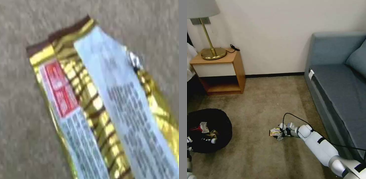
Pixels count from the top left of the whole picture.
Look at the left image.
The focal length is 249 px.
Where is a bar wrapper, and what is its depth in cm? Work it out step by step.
Location: (117, 139)
Opposite edges: (72, 175), (178, 124)
Span in pixels = √((178 − 72)² + (175 − 124)²) = 118 px
True span ≈ 7.0 cm
Depth = focal length × true span / span in pixels = 249 × 7.0 / 118 = 14.8 cm
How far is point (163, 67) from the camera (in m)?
0.172
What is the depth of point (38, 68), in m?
0.168
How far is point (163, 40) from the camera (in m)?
0.181
